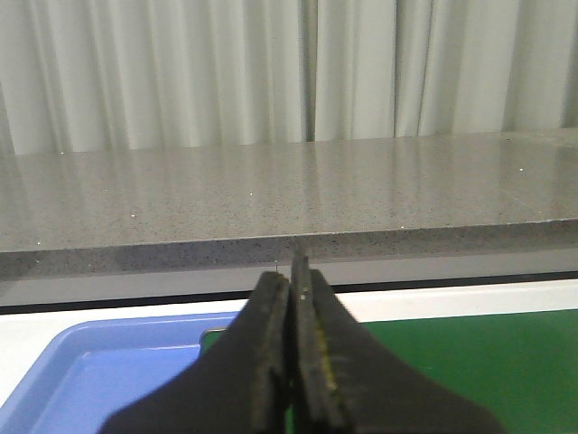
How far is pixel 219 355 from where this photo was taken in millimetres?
77

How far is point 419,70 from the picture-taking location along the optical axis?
119.3 cm

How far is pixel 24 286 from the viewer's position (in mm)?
616

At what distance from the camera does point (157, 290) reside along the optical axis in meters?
0.632

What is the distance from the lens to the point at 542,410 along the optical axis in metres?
0.340

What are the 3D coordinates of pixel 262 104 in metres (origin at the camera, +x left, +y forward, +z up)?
(0.077, 1.240, 0.259)

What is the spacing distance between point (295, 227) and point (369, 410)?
577mm

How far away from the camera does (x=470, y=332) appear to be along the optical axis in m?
0.433

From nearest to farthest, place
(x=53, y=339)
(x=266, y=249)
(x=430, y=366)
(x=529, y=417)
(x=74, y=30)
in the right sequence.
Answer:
(x=529, y=417) < (x=430, y=366) < (x=53, y=339) < (x=266, y=249) < (x=74, y=30)

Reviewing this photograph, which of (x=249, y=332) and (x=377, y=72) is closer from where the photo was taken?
(x=249, y=332)

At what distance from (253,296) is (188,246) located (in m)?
0.520

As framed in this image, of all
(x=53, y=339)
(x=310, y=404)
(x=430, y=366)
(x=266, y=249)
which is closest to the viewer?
(x=310, y=404)

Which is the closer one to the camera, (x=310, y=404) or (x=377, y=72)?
(x=310, y=404)

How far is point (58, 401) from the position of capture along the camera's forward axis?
1.491 feet

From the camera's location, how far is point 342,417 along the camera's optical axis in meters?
0.061

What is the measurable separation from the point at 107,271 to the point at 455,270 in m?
0.492

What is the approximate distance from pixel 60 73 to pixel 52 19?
0.417ft

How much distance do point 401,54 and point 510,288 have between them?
30.04 inches

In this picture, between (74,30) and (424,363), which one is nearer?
(424,363)

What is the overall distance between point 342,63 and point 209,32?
0.363 meters

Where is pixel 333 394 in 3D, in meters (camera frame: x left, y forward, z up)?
(-0.007, 0.066, -0.029)

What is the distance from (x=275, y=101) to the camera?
1233 millimetres

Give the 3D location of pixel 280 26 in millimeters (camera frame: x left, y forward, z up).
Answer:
(25, 1168, 447)
